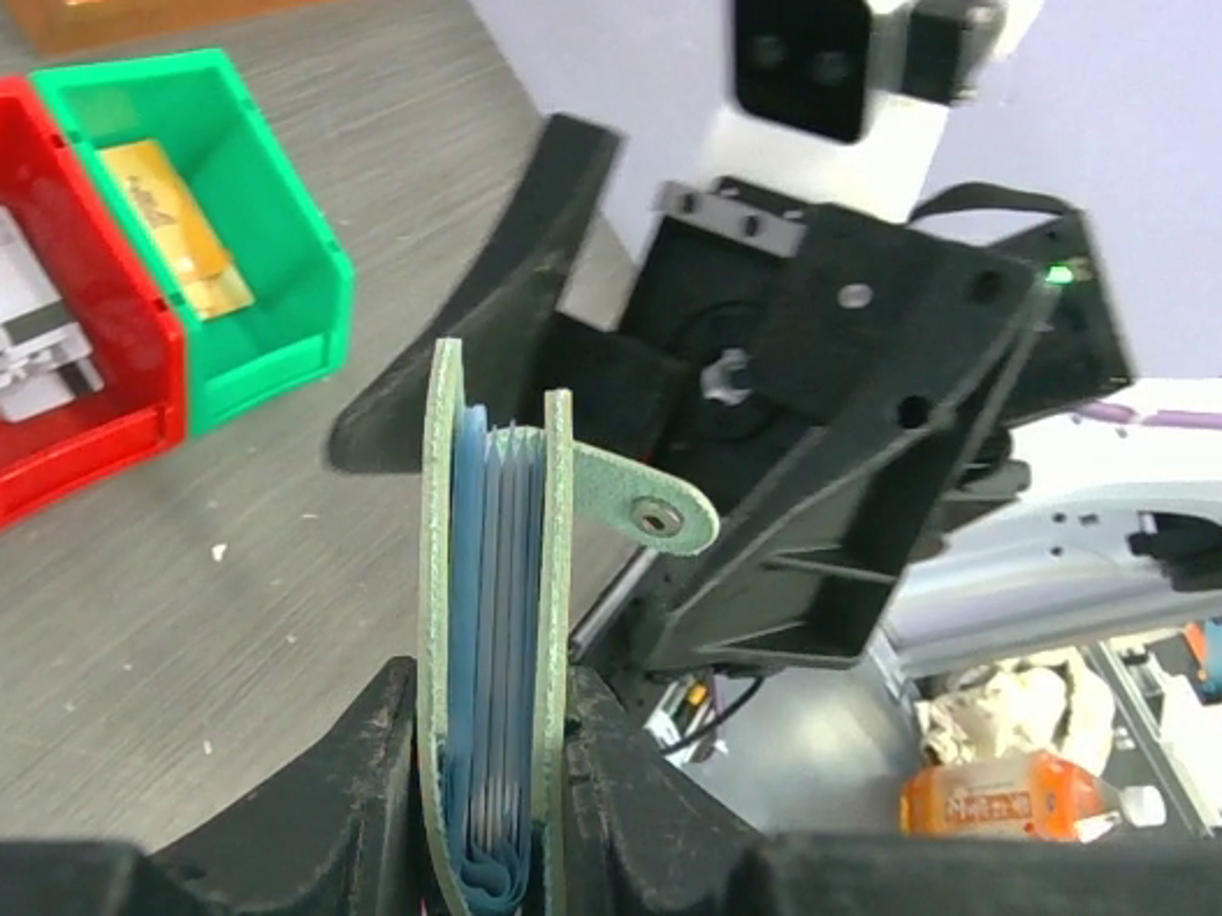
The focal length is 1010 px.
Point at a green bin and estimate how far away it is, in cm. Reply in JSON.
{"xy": [175, 98], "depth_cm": 54.3}
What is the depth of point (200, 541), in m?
0.544
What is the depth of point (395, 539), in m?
0.633
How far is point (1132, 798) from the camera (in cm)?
80.4
